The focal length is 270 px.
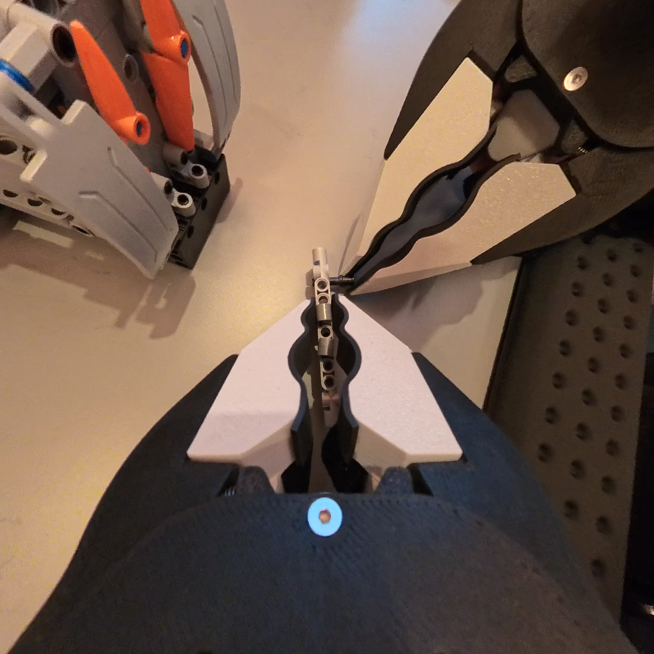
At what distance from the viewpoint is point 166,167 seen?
4.81 inches

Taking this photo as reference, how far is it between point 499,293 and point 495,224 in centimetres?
9.6

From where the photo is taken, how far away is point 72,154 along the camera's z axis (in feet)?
0.212

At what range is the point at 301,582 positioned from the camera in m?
0.042

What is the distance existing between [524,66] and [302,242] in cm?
11.5

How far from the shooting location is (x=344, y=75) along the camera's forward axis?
0.645ft

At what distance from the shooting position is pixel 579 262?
0.622 feet

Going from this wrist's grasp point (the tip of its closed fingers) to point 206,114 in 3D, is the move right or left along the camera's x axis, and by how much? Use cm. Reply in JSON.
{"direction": "left", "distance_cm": 7.3}

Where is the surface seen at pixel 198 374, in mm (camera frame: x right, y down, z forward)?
(-65, 24, 139)

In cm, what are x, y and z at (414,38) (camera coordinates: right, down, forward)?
(7.0, -23.1, 22.0)

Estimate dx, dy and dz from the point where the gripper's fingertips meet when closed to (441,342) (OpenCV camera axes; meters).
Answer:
(0.073, 0.025, 0.023)

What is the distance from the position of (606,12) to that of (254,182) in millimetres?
152

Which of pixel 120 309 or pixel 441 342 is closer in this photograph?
pixel 120 309

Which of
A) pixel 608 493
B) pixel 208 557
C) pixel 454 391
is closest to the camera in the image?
pixel 208 557

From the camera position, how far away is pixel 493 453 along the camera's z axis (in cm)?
6.3

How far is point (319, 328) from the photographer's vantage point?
134 mm

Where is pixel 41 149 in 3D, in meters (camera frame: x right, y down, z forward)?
(-0.062, -0.039, 0.060)

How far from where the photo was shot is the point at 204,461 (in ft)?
0.205

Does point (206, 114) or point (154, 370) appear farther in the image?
point (206, 114)

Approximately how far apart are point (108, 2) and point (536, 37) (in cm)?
12.5

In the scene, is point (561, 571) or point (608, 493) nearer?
point (561, 571)

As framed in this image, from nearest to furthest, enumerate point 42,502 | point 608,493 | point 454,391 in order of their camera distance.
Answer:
point 454,391, point 42,502, point 608,493

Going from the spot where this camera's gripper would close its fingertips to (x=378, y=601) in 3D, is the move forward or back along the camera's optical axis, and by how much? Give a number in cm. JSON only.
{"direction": "back", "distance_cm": 11.1}

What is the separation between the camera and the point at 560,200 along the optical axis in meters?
0.102

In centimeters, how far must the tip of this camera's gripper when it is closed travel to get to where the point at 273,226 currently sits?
5.6

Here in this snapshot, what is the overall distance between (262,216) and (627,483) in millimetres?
267
